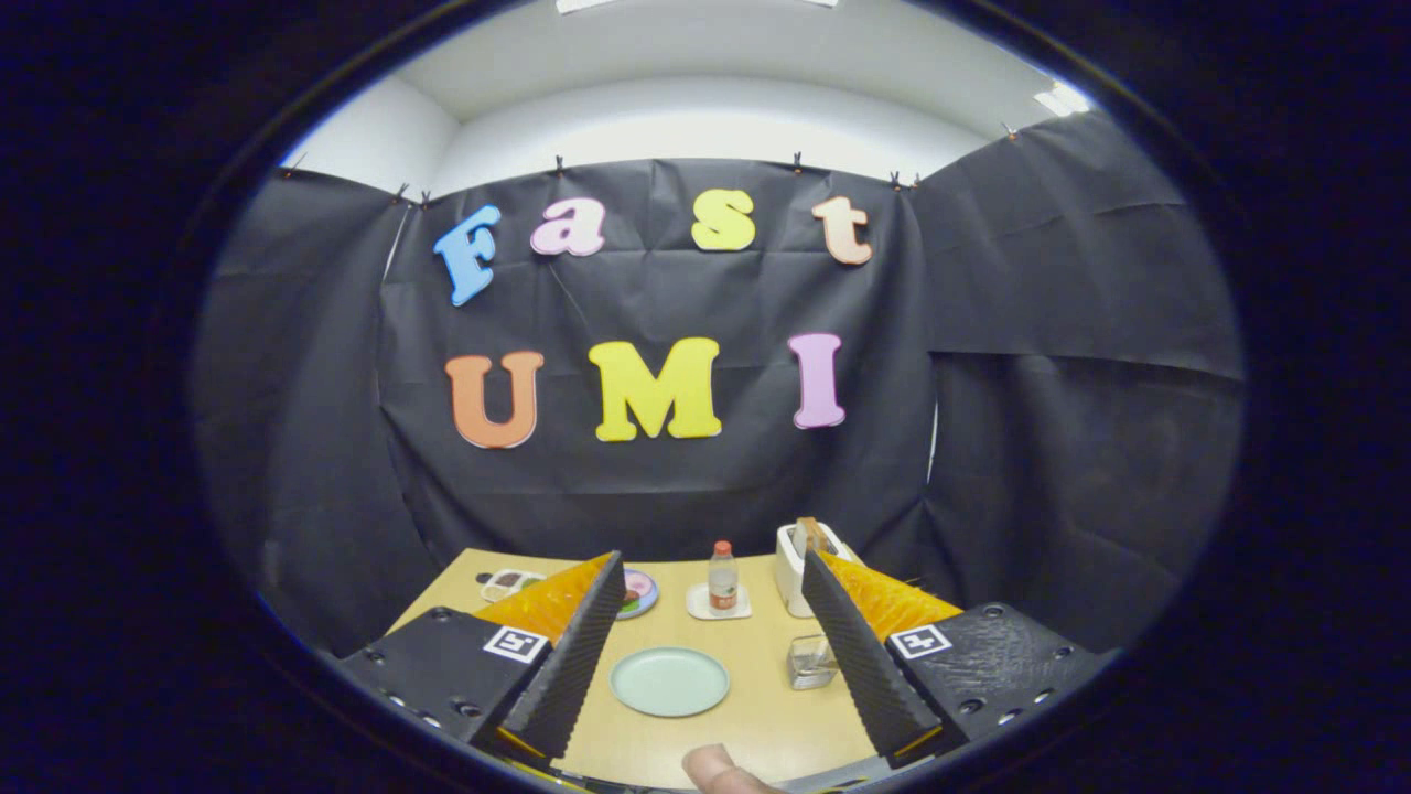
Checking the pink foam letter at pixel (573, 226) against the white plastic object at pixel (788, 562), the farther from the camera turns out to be the pink foam letter.
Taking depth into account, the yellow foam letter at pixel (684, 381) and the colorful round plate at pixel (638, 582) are 24.2 inches apart.
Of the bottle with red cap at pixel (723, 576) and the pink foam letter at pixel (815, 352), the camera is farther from the pink foam letter.
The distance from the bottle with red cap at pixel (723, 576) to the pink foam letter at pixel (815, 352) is 28.8 inches.
